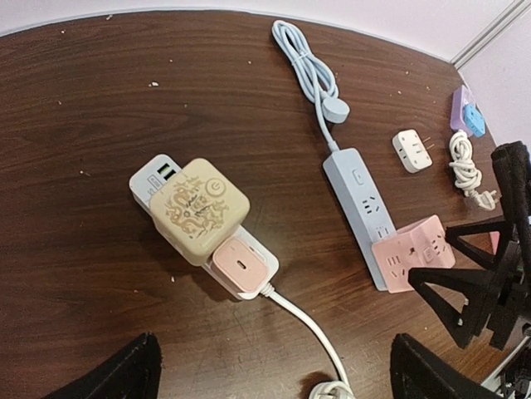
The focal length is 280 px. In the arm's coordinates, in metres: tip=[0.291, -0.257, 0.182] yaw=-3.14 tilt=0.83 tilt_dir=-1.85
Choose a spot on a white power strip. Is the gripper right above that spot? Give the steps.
White power strip: at (345, 169)
Going straight down, the gripper lands at: (221, 324)
Error right in the image ≈ 0.127 m
Error up in the image ≈ 0.170 m
Image right, in the arm's axes = (cos(yaw), sin(yaw)) = (cos(-3.14), sin(-3.14)) = (-1.000, -0.002)
Image up, in the arm's axes = (-sin(yaw), cos(yaw)) = (0.002, -1.000)
Move = error right · image right + error up · image up = 0.127 · (-1.000, -0.002) + 0.170 · (0.002, -1.000) = (-0.127, -0.170) m
New position = tip + move = (0.291, -0.257) + (-0.127, -0.170) = (0.164, -0.427) m
Distance to move = √((-0.127)² + (-0.170)²) = 0.212 m
Lined up (within 0.02 m)? 0.212 ≥ 0.02, so no
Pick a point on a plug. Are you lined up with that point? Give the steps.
Plug: at (410, 149)
Going straight down, the gripper lands at: (221, 324)
Error right in the image ≈ 0.259 m
Error up in the image ≈ 0.238 m
Image right, in the arm's axes = (cos(yaw), sin(yaw)) = (cos(-3.14), sin(-3.14)) = (-1.000, -0.002)
Image up, in the arm's axes = (-sin(yaw), cos(yaw)) = (0.002, -1.000)
Move = error right · image right + error up · image up = 0.259 · (-1.000, -0.002) + 0.238 · (0.002, -1.000) = (-0.259, -0.239) m
New position = tip + move = (0.291, -0.257) + (-0.259, -0.239) = (0.032, -0.496) m
Distance to move = √((-0.259)² + (-0.239)²) = 0.352 m
Lined up (within 0.02 m)? 0.352 ≥ 0.02, so no
